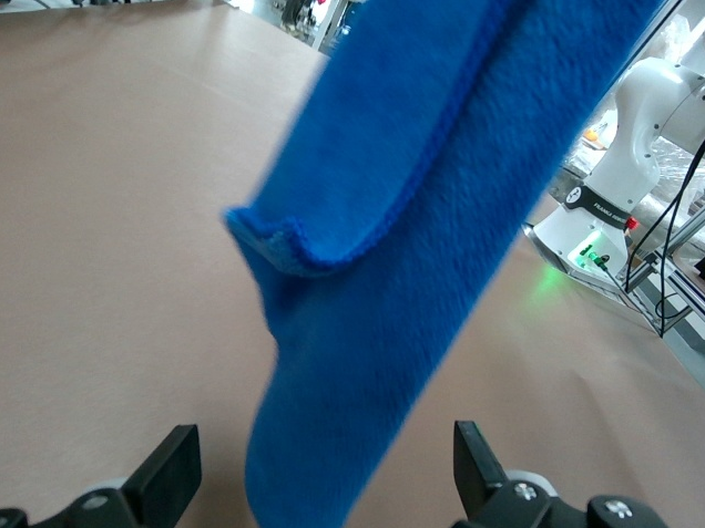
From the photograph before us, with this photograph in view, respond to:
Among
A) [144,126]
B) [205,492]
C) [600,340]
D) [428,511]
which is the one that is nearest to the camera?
[205,492]

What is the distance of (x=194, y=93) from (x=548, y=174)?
686 mm

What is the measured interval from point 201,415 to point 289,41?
4.596 feet

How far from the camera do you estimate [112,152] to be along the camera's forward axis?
456 mm

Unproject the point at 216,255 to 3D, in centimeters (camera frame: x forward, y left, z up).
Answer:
(40.5, 12.8, 0.8)

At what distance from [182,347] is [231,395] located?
2.03 inches

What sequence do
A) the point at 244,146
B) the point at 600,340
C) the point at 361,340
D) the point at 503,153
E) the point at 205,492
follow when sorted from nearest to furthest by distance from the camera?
1. the point at 503,153
2. the point at 361,340
3. the point at 205,492
4. the point at 244,146
5. the point at 600,340

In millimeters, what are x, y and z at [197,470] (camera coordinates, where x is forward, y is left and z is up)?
(149, 54, -73)

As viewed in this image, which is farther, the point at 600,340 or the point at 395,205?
the point at 600,340

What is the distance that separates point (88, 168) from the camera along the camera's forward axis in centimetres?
41.6

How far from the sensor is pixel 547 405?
466 mm

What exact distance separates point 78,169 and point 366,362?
0.394 m

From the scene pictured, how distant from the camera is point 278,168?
0.139m

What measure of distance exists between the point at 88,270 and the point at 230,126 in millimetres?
388

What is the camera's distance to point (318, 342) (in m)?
0.152

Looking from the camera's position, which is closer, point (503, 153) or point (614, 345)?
point (503, 153)

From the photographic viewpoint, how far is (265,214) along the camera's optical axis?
0.139 meters

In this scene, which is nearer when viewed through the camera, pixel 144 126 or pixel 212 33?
pixel 144 126

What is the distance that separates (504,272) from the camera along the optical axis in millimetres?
707

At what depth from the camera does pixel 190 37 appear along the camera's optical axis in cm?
92.4

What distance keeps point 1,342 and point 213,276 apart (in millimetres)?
157

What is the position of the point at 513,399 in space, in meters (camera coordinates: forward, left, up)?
(0.446, -0.169, -0.142)

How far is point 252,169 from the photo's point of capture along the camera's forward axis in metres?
0.573
